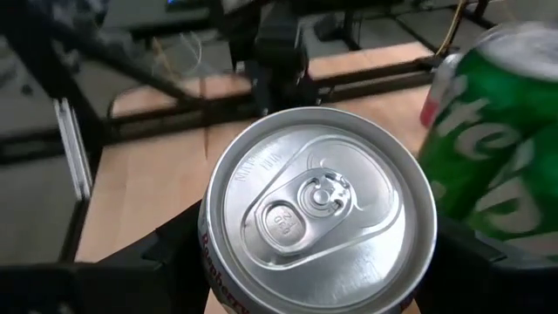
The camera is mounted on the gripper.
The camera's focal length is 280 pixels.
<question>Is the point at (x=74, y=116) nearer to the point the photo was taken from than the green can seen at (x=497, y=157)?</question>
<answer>nope</answer>
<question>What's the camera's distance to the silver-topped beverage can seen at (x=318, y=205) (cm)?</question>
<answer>About 6.8 centimetres from the camera.</answer>
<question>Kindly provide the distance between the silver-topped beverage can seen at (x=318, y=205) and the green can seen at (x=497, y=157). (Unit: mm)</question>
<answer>I get 123 millimetres.</answer>
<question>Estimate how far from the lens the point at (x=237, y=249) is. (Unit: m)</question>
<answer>I'd estimate 0.067 metres.</answer>
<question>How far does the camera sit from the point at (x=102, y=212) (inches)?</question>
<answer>Somewhere near 16.9 inches.</answer>
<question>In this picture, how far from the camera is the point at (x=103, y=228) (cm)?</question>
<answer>41.1 centimetres, roughly.</answer>
